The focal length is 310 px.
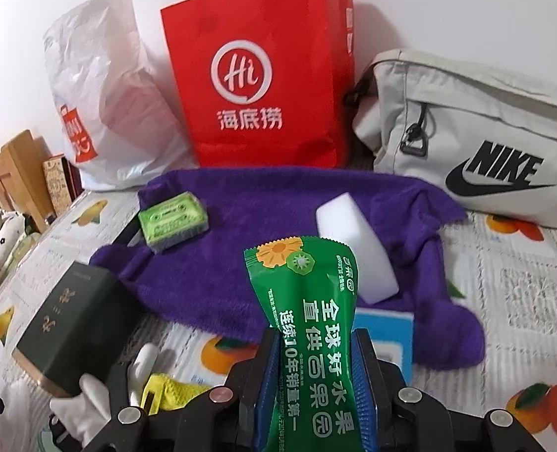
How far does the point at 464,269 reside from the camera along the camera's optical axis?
260 millimetres

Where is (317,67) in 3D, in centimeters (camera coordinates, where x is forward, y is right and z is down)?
(31.2, 3.9, -18.1)

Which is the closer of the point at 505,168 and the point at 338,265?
the point at 338,265

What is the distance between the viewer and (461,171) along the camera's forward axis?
0.965 feet

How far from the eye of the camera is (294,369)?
0.106 meters

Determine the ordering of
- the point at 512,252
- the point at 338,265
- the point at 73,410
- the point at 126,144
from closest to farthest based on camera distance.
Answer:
the point at 338,265 → the point at 73,410 → the point at 512,252 → the point at 126,144

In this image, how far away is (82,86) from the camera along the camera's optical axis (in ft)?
1.118

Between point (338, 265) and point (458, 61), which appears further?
point (458, 61)

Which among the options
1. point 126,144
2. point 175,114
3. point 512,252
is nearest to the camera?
point 512,252

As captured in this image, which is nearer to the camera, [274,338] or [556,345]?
[274,338]

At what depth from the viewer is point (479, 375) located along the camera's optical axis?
0.576 ft

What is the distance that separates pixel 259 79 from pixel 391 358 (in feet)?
1.086

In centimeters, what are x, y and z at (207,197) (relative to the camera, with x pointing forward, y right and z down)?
(40.1, -9.5, -3.9)

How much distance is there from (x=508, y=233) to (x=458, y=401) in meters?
0.225

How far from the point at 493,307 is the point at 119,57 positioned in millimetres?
541

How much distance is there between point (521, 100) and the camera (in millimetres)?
242

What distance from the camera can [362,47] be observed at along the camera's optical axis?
384 millimetres

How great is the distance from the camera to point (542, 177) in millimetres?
251

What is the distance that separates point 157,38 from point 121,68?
157mm

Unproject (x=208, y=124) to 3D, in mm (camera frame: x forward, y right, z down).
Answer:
(416, -102, -147)

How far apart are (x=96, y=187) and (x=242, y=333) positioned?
434 mm

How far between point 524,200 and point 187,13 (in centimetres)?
47.8

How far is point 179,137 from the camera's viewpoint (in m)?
0.460
